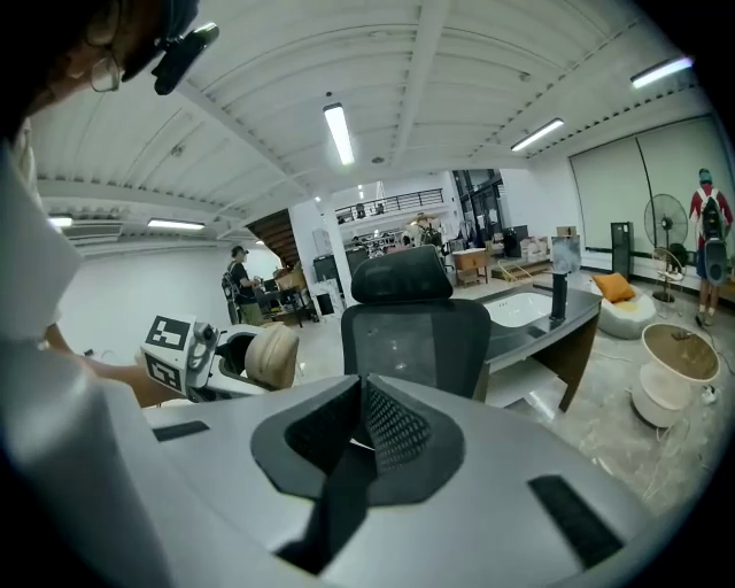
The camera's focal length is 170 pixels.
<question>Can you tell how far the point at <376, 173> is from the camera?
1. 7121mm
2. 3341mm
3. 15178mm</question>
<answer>2</answer>
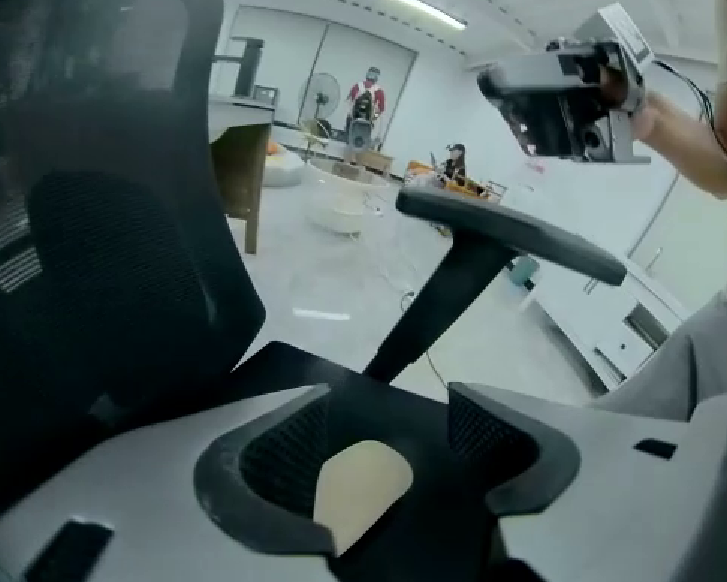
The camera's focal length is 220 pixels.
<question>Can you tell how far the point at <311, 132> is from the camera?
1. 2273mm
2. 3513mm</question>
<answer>2</answer>
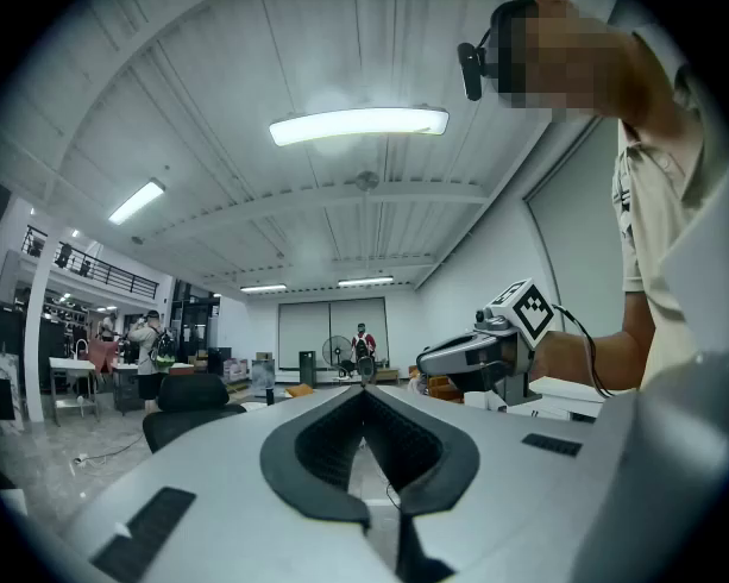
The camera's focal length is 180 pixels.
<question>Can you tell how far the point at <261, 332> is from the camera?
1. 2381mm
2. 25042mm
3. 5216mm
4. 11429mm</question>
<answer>3</answer>
